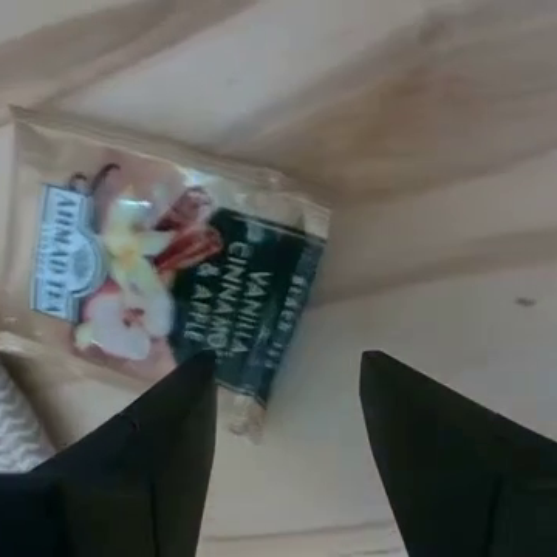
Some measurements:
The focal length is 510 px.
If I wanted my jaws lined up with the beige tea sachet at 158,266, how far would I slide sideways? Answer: With respect to the gripper tips, the lateral displacement of the beige tea sachet at 158,266 is 30 mm to the left.
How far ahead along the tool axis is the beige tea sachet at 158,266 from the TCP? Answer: Only counting the approach direction, the beige tea sachet at 158,266 is forward of the fingertip plane by 16 mm.
